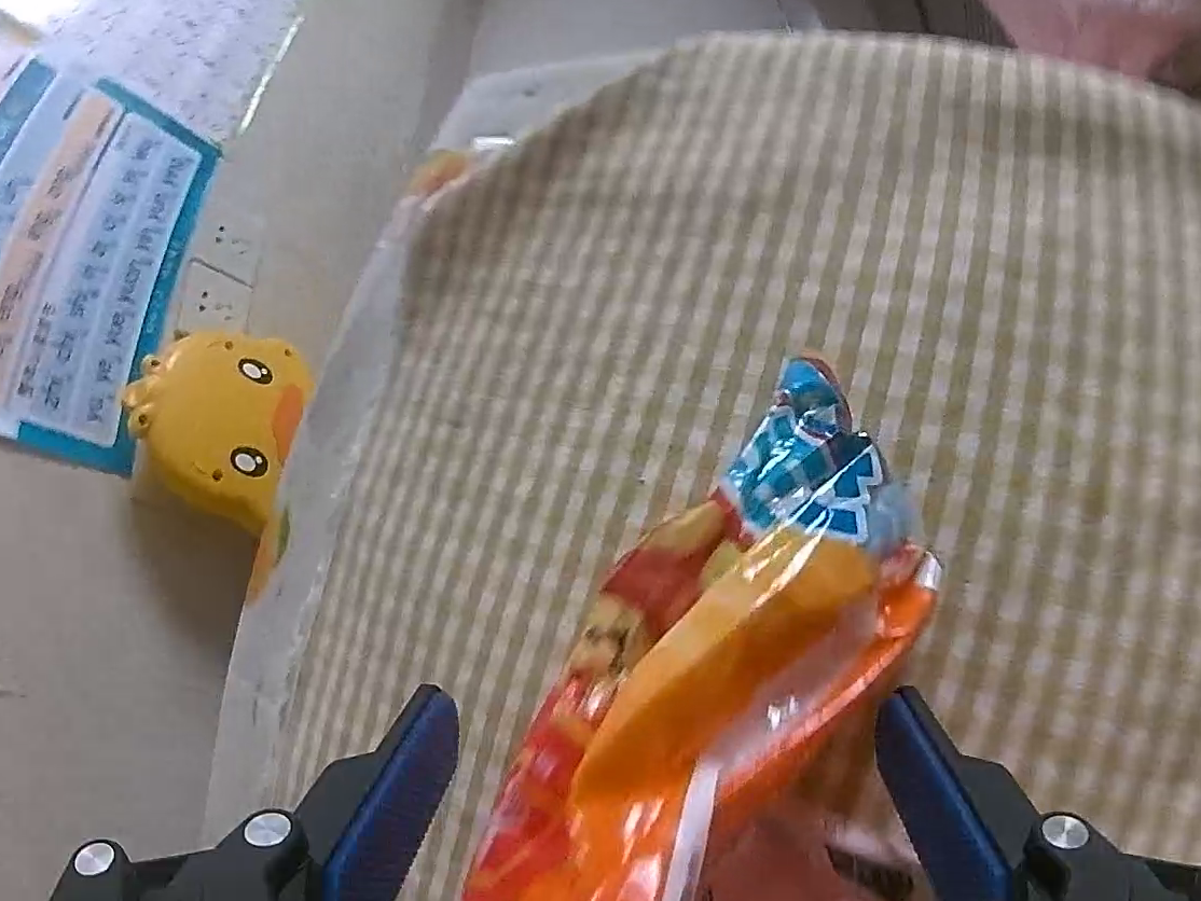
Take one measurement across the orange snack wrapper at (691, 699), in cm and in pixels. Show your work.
Physical size ≈ 4.9 cm
Opposite edges: (581, 626), (801, 773)
Apparent size = √((801 − 581)² + (773 − 626)²) = 265 px
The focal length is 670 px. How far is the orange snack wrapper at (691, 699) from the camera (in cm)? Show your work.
Distance = focal length × physical size ÷ apparent size = 670 × 4.9 ÷ 265 = 12.4 cm
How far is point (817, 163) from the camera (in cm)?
18.9
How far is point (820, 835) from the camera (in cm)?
12.4
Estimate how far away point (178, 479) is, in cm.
43.4
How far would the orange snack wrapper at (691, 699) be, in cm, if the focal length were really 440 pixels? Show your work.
Distance = focal length × physical size ÷ apparent size = 440 × 4.9 ÷ 265 = 8.1 cm
